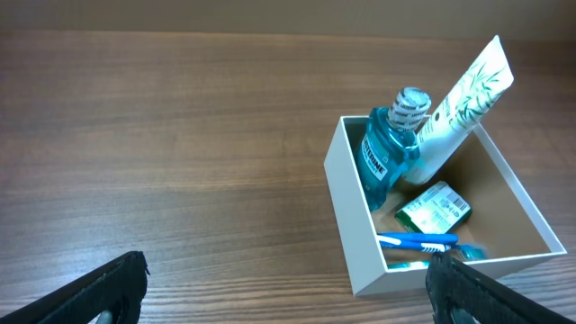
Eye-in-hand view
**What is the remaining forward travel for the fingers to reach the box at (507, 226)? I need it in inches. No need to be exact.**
I'd say 8 inches.

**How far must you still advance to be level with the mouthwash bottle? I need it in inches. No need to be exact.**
8 inches ahead.

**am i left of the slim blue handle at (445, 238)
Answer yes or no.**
yes

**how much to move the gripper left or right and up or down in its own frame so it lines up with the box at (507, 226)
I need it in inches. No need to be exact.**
The gripper should go 10 inches right and 6 inches down.

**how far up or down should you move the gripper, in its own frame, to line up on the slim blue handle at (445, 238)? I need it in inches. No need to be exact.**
Go 6 inches down.

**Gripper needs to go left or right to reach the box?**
Should be right.

